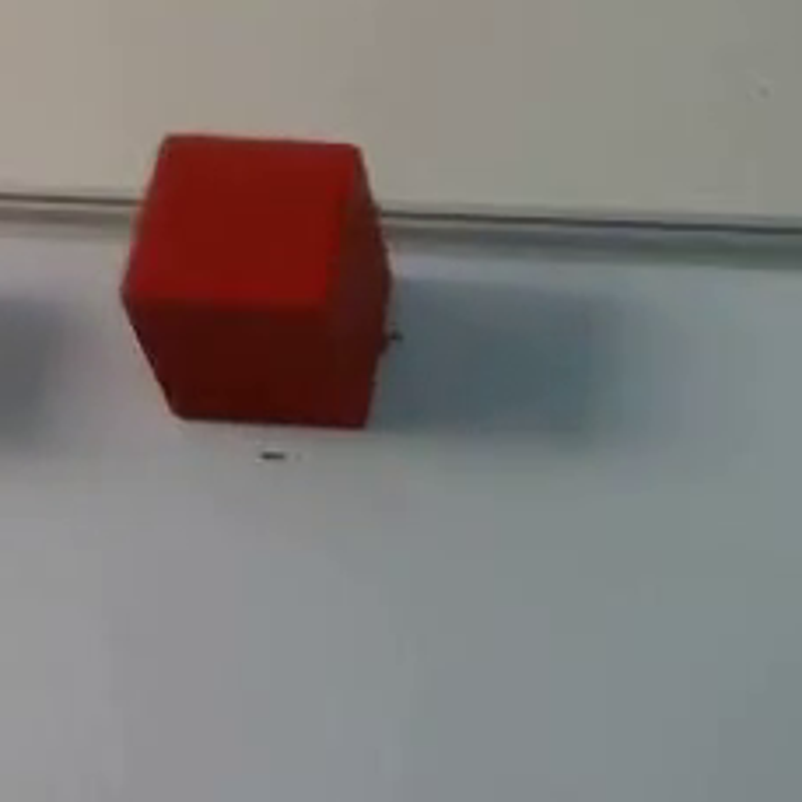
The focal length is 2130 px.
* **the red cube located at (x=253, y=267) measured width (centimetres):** 6.5
